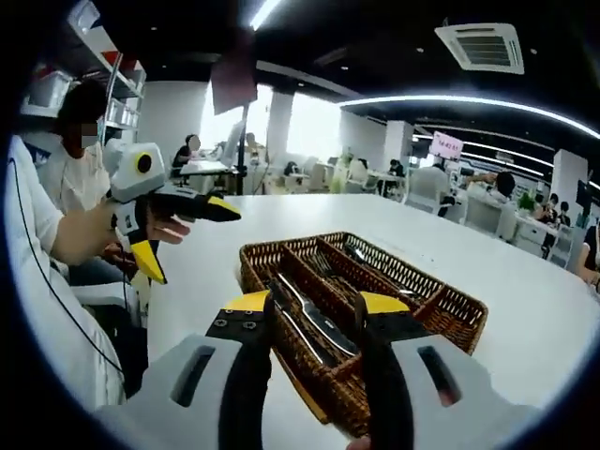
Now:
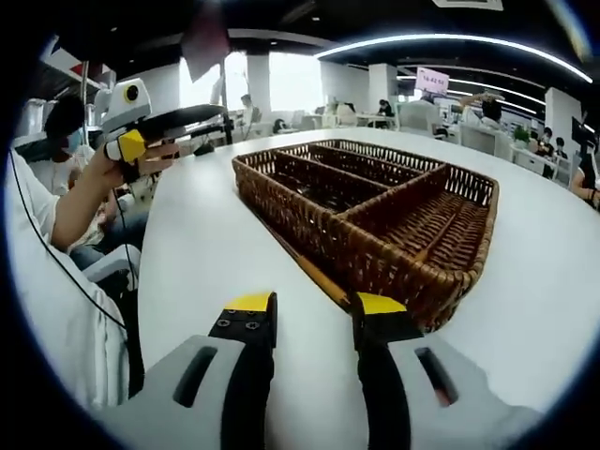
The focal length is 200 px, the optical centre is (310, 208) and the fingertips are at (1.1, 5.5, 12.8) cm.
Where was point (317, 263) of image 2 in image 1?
[308, 389]
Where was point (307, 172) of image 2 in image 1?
[312, 283]
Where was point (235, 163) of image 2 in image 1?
[242, 257]
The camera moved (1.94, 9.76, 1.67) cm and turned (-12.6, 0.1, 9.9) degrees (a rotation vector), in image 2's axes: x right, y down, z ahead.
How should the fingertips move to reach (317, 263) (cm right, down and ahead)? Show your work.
Match in image 1: (308, 389)
Lens distortion: too large to triangulate
Depth ≈ 15.5 cm
Right of the camera = (x - centre x) × depth / focal length = (317 - 310) × 15.5 / 200 = 0.5 cm
Down from the camera = (y - centre y) × depth / focal length = (263 - 208) × 15.5 / 200 = 4.3 cm
Offset = (right, down, depth) - fingertips = (0.5, 4.3, 15.5) - (1.1, 5.5, 12.8) = (-0.6, -1.2, 2.7) cm
Between the fingers? no
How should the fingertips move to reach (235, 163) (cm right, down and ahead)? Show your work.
Match in image 1: (242, 257)
Lens distortion: too large to triangulate
Depth ≈ 28.2 cm
Right of the camera ≈ -11.4 cm
Down from the camera ≈ -6.8 cm
Offset = (right, down, depth) - fingertips = (-11.4, -6.8, 28.2) - (1.1, 5.5, 12.8) = (-12.5, -12.3, 15.4) cm
Between the fingers? no
